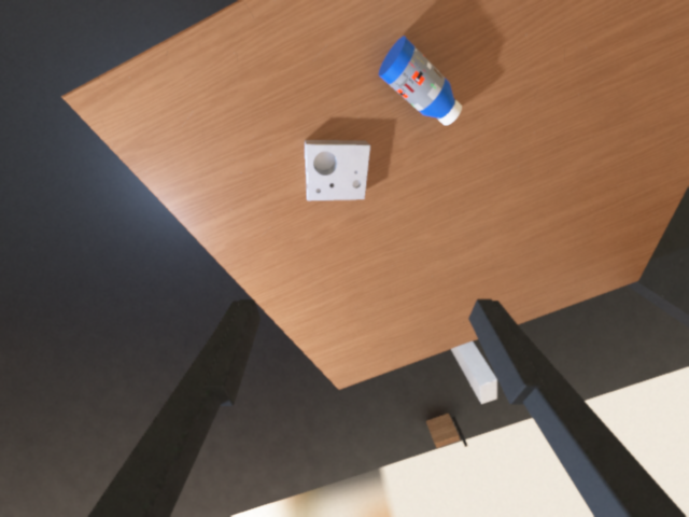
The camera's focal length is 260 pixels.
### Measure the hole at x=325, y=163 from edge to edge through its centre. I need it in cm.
~3 centimetres

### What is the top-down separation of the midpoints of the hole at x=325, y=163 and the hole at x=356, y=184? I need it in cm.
~6 centimetres

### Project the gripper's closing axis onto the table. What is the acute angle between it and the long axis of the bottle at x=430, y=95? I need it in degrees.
~34°

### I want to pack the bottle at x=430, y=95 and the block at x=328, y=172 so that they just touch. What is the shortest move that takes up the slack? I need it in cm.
~7 centimetres

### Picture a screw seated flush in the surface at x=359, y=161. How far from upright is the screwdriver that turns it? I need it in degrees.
~0°

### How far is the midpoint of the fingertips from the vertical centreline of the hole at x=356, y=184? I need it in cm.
~9 centimetres

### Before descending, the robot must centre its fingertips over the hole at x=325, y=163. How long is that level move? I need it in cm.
~4 centimetres

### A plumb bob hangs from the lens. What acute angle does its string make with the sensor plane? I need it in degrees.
~51°

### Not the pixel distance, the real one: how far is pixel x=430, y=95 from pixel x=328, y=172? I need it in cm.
~16 centimetres

